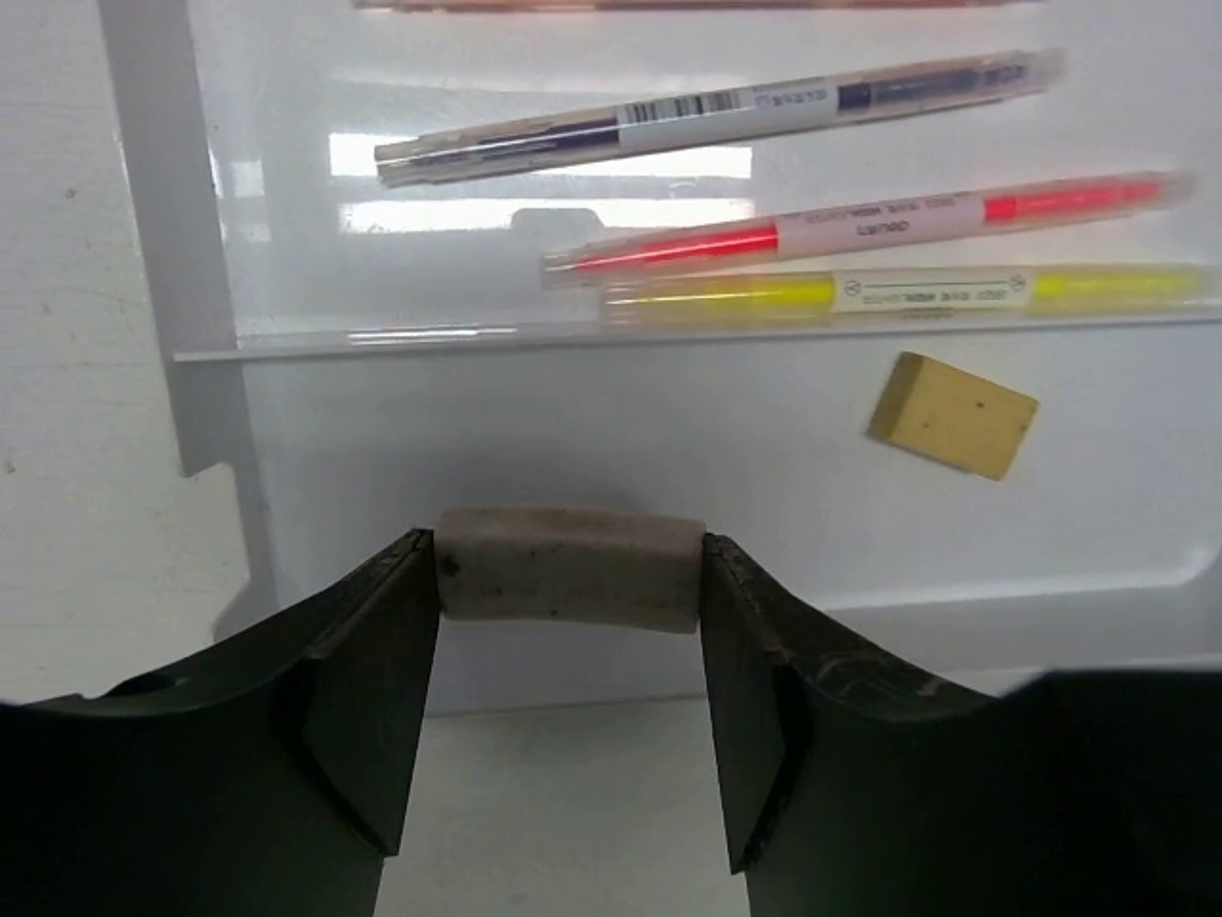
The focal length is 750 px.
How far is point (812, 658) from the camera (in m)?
0.08
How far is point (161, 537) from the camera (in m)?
0.19
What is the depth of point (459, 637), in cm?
19.9
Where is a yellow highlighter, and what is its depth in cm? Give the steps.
Pixel: (1051, 291)
Opposite edges: (907, 270), (909, 316)
Span in the image = √((909 − 907)² + (316 − 270)²) = 46 px
Real span ≈ 1.1 cm
Distance from the camera = focal length × real span / span in the image = 750 × 1.1 / 46 = 17.9 cm
